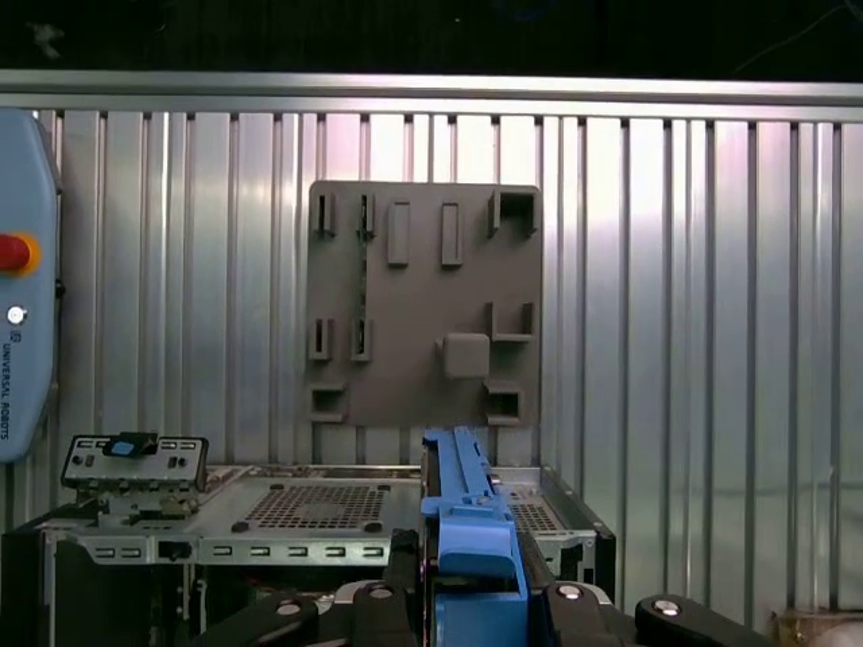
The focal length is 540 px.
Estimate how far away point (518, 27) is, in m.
1.307
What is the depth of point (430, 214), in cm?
47.0
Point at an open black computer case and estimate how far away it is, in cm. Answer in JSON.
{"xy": [310, 504], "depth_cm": 36.6}
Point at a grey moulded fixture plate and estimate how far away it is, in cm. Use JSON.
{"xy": [425, 305], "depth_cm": 47.2}
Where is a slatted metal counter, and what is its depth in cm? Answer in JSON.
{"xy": [676, 271], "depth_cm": 48.7}
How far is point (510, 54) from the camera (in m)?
1.306
